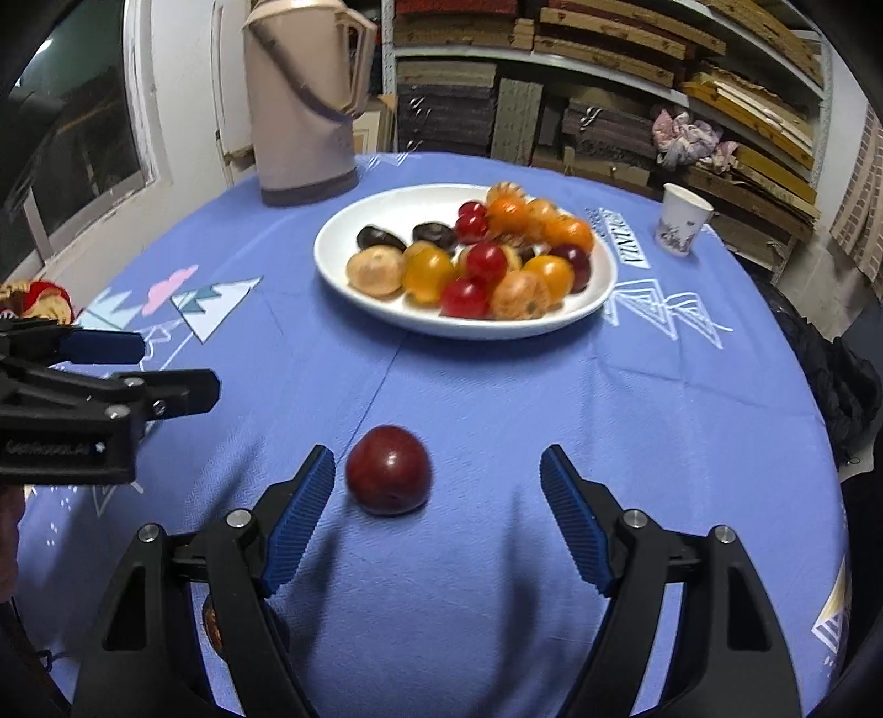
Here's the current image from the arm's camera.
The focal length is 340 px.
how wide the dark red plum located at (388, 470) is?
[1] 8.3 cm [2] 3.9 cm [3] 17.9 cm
[2]

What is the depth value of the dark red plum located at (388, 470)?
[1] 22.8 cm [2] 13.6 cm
[2]

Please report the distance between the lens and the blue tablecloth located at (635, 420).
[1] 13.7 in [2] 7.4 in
[2]

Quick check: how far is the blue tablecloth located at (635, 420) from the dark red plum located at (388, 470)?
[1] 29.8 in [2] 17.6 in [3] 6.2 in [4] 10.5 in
[3]

